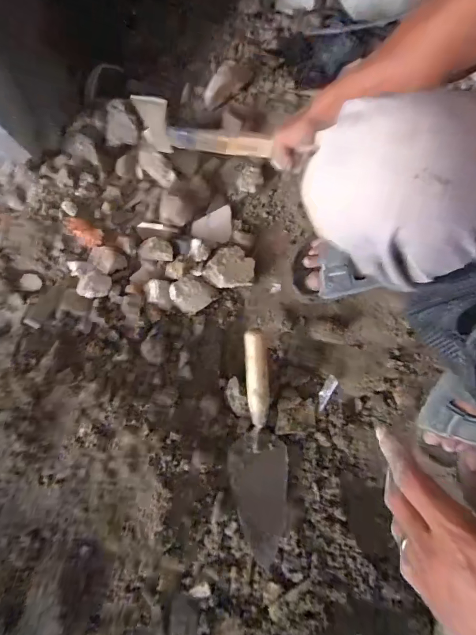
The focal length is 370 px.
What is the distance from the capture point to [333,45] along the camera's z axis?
597 mm

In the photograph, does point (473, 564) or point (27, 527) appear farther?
point (27, 527)

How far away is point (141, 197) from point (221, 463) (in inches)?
17.30

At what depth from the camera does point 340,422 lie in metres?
0.613

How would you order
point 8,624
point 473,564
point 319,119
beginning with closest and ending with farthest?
point 473,564
point 319,119
point 8,624

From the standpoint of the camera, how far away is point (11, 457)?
0.546 metres

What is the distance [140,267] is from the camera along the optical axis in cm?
61.8

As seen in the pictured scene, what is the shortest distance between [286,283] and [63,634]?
1.835ft

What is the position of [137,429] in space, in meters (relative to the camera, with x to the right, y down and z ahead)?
(-0.142, 0.151, 0.550)

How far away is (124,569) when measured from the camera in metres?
0.558

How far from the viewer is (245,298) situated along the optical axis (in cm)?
62.7

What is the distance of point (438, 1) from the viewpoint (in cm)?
32.1

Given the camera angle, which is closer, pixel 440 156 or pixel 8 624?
pixel 440 156

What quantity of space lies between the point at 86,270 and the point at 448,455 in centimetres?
61.3

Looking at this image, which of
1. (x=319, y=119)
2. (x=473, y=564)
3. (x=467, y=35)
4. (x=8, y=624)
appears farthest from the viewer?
(x=8, y=624)

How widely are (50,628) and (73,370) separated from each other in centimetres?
31.9

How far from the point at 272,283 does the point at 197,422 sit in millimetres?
247

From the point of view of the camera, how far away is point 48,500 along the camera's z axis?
559mm

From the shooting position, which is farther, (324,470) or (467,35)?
(324,470)

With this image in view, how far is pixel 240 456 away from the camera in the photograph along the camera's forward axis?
1.909ft

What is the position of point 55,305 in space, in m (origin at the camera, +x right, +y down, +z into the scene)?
(-0.287, -0.022, 0.586)

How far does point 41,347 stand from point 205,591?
412 millimetres

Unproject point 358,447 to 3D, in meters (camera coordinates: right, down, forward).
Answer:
(0.183, 0.192, 0.606)
